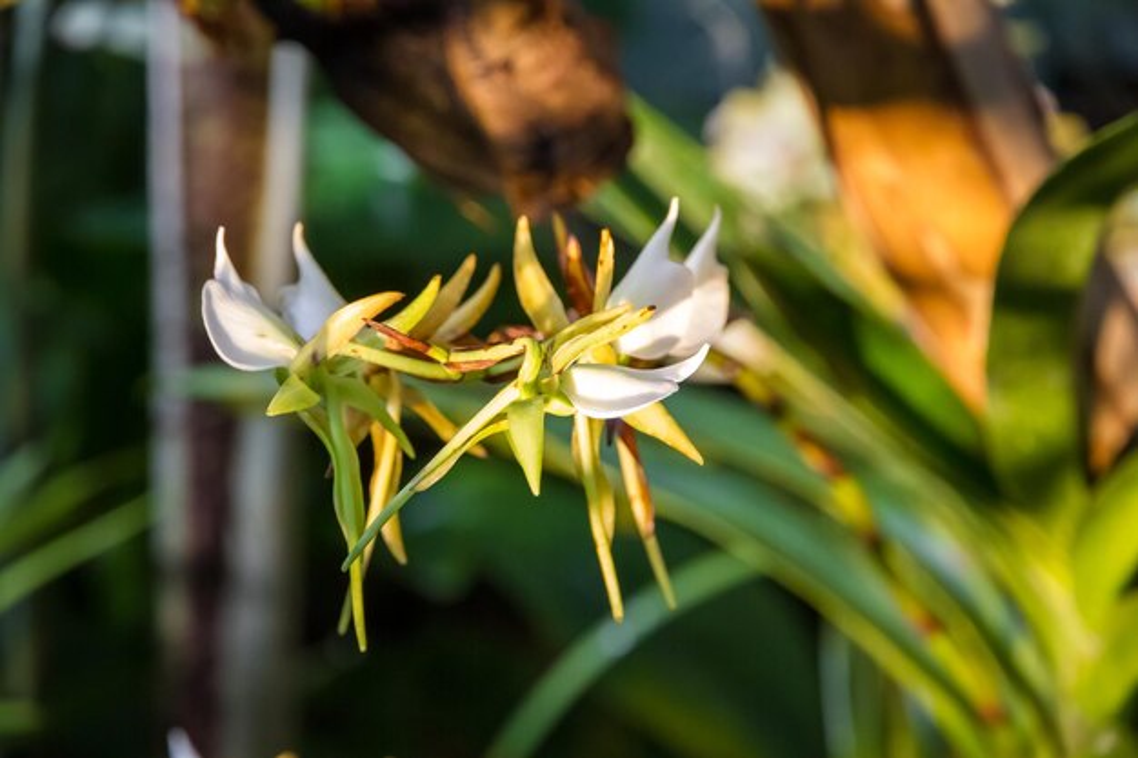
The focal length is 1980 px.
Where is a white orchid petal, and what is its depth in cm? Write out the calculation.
Position in the image: (706, 291)
Edge pixels: (693, 349), (717, 208)
Apparent size = √((717 - 693)² + (349 - 208)²) = 143 px
Physical size ≈ 2.6 cm
Distance from the camera = focal length × physical size / apparent size = 1980 × 2.6 / 143 = 36.0 cm
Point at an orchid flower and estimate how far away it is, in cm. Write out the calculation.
Position in the image: (662, 331)
Edge pixels: (600, 417), (718, 213)
Apparent size = √((718 - 600)² + (417 - 213)²) = 236 px
Physical size ≈ 4.1 cm
Distance from the camera = focal length × physical size / apparent size = 1980 × 4.1 / 236 = 34.4 cm
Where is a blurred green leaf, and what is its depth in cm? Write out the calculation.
Position in the image: (798, 297)
Edge pixels: (635, 151), (984, 475)
Apparent size = √((984 - 635)² + (475 - 151)²) = 476 px
Physical size ≈ 12.6 cm
Distance from the camera = focal length × physical size / apparent size = 1980 × 12.6 / 476 = 52.4 cm
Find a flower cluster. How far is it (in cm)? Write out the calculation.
Position in the image: (529, 368)
Edge pixels: (231, 364), (704, 357)
Apparent size = √((704 - 231)² + (364 - 357)²) = 473 px
Physical size ≈ 7.9 cm
Distance from the camera = focal length × physical size / apparent size = 1980 × 7.9 / 473 = 33.1 cm
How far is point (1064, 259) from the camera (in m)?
0.456
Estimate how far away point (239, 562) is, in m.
0.655
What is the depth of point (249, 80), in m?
0.614
